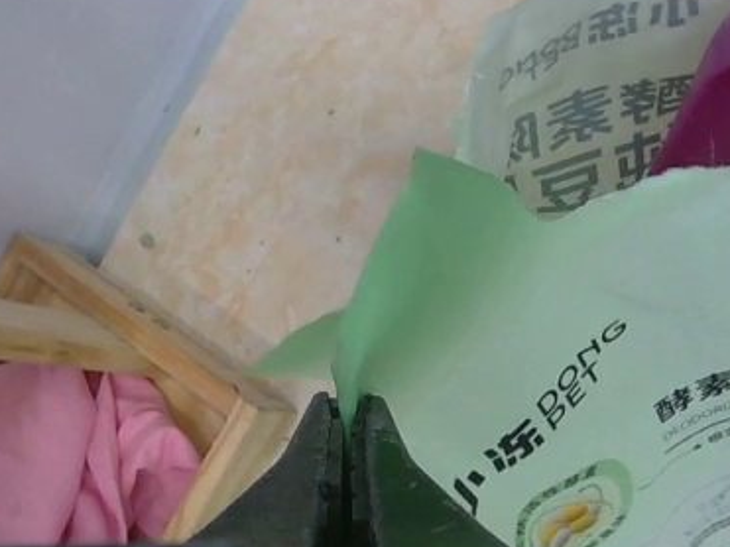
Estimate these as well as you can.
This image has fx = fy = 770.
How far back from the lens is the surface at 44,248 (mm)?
approximately 536mm
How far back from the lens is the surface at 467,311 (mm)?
approximately 162mm
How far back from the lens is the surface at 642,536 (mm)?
approximately 245mm
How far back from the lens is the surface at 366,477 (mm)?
approximately 101mm
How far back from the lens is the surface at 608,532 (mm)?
approximately 235mm
